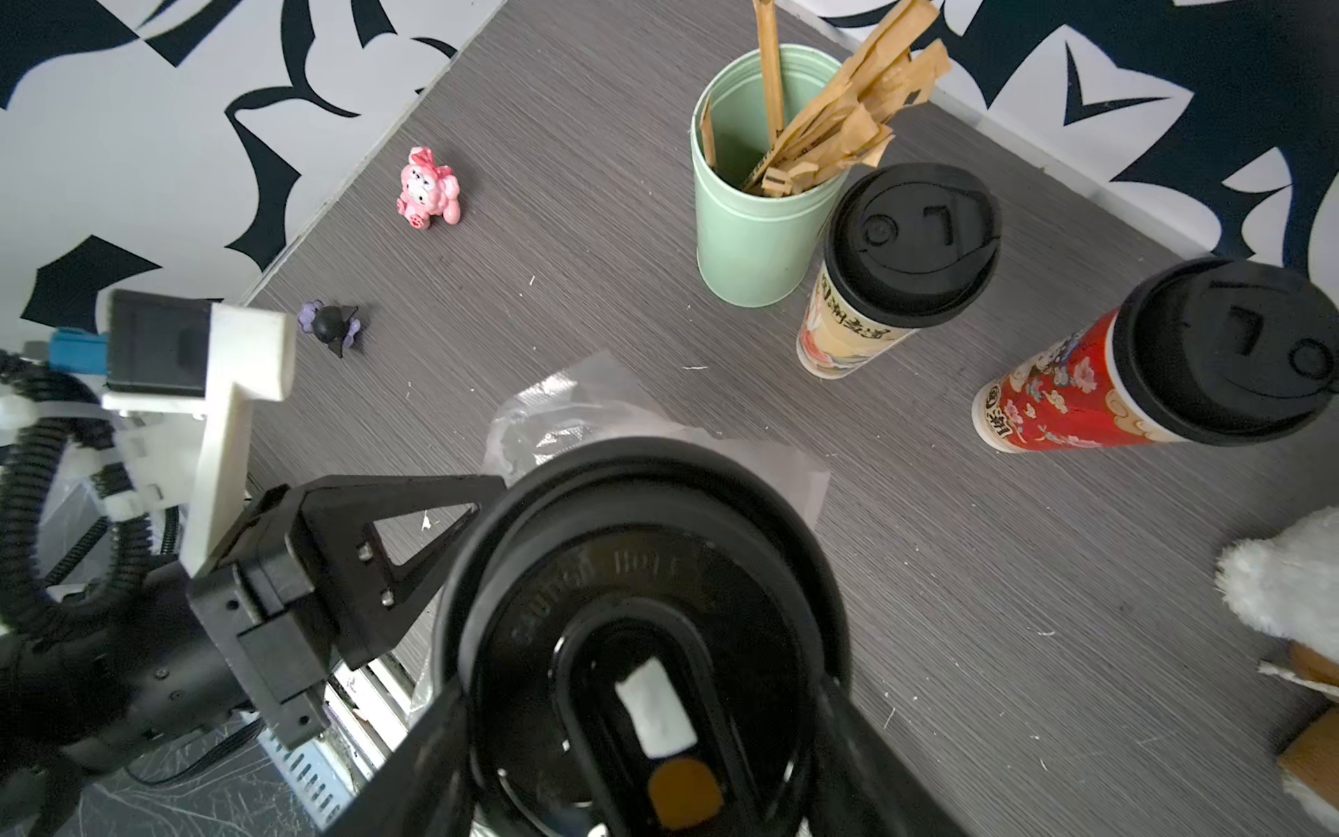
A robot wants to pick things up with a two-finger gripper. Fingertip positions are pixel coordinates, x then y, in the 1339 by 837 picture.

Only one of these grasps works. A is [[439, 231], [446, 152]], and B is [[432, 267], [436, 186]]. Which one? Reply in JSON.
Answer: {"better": "A", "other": "finger_hits_object"}

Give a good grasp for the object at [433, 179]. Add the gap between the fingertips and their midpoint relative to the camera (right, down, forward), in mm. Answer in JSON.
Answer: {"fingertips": [[402, 228], [462, 169]], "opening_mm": 84, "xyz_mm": [-221, -216, 487]}

